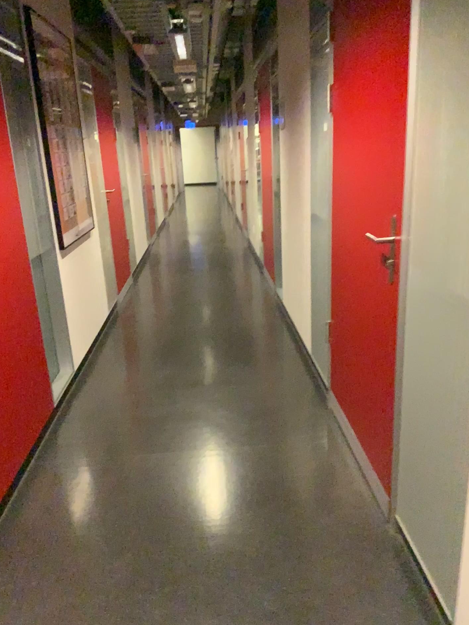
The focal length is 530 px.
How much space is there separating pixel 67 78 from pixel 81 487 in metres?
2.48

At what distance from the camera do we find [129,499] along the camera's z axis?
7.21 ft

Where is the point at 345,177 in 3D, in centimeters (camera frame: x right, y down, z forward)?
(47, -57, 223)

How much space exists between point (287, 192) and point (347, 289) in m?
1.88

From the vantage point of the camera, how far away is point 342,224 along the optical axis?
2.34m

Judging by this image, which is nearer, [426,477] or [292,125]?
[426,477]

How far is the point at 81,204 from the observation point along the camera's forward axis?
3790 mm

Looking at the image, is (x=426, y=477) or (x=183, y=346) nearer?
(x=426, y=477)

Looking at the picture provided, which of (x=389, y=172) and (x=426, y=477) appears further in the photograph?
(x=389, y=172)

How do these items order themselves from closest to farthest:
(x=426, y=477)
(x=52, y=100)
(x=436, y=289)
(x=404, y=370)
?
(x=436, y=289)
(x=426, y=477)
(x=404, y=370)
(x=52, y=100)

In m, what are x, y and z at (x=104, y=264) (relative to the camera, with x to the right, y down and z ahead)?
(-1.11, -0.41, 4.48)

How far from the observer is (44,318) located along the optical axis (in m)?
2.98

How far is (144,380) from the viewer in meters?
3.33

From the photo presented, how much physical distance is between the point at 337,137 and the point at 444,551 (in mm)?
1676

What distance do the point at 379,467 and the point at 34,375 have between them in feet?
5.25

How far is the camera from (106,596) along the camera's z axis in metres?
1.71

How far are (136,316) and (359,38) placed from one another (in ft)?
10.7

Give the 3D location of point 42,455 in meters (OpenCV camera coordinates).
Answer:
(-0.93, 0.69, 2.56)

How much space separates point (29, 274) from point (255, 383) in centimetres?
144

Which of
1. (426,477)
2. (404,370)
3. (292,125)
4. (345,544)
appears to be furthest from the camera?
(292,125)

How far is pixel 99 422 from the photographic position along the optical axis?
2.84 m

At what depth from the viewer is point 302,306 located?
3.76 metres

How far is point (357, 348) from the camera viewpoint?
2.23 meters
